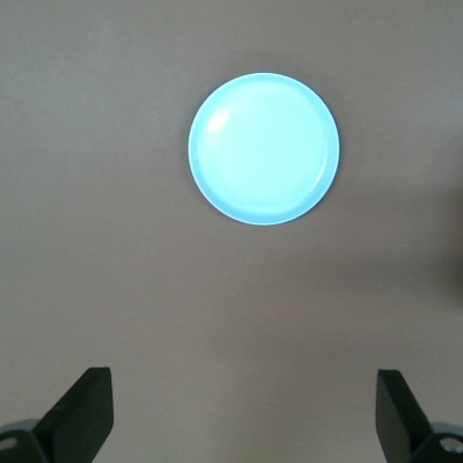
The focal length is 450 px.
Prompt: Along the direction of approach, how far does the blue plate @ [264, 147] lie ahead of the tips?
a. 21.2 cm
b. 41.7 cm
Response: b.

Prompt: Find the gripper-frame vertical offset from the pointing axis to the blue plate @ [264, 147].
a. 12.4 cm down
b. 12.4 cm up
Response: b.

